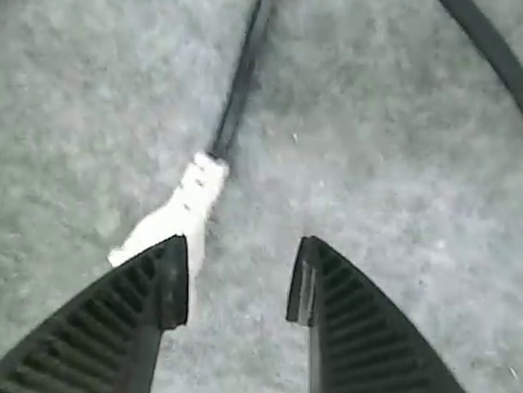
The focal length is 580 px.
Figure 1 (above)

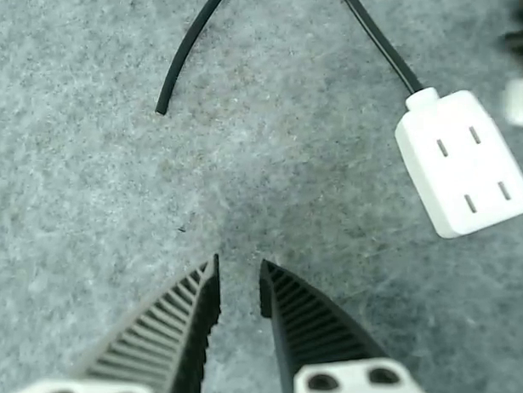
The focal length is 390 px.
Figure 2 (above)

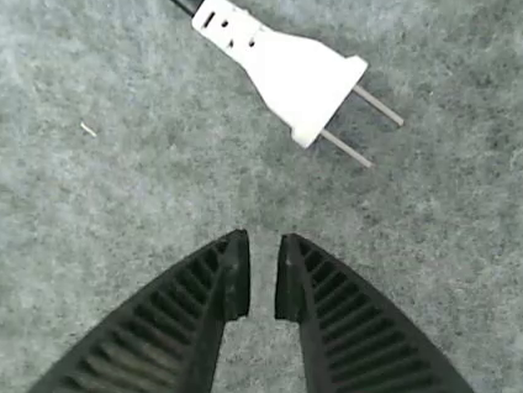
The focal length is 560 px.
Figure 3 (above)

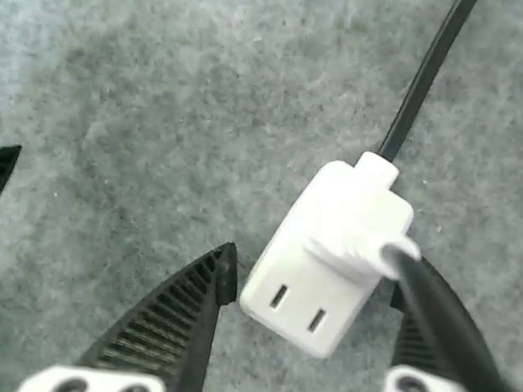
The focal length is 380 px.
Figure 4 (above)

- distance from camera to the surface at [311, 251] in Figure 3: 12.3 cm
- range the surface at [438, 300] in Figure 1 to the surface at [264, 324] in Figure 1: 5.4 cm
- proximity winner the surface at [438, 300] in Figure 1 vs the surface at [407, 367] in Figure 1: the surface at [407, 367] in Figure 1
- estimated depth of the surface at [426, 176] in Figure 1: 17.1 cm
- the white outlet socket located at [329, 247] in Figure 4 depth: 11.4 cm
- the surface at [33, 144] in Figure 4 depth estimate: 14.0 cm
